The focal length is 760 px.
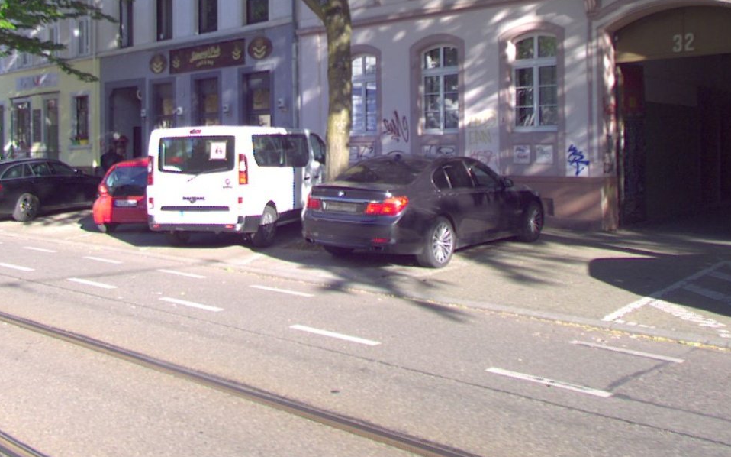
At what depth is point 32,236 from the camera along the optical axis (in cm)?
1574

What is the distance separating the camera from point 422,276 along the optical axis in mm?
10287

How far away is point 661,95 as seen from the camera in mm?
16451

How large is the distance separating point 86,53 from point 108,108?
263 centimetres

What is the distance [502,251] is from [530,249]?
59 centimetres

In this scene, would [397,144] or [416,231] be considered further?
[397,144]

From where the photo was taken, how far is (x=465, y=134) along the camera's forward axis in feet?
52.4

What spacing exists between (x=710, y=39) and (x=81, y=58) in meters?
20.8

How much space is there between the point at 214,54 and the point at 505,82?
30.0 ft

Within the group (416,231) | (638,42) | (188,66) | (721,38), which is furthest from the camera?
(188,66)

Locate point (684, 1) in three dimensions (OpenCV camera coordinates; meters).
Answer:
(5.41, -3.76, 13.03)

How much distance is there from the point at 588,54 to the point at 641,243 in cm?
353

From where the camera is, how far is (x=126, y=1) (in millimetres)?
20946

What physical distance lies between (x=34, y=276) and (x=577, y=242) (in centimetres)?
866

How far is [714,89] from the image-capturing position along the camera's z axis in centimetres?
1939

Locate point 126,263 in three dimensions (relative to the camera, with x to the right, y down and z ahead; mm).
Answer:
(-3711, 525, 11691)

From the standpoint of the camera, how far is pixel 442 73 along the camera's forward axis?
645 inches

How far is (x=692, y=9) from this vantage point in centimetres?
1349

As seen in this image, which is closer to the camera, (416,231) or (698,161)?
(416,231)

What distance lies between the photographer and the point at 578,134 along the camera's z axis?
1441 centimetres

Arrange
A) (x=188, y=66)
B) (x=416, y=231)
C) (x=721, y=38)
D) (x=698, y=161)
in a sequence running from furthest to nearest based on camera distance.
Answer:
1. (x=188, y=66)
2. (x=698, y=161)
3. (x=721, y=38)
4. (x=416, y=231)

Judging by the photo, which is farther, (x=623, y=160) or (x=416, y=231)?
(x=623, y=160)

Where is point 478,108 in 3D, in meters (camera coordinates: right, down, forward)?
(2.31, -2.42, 15.68)
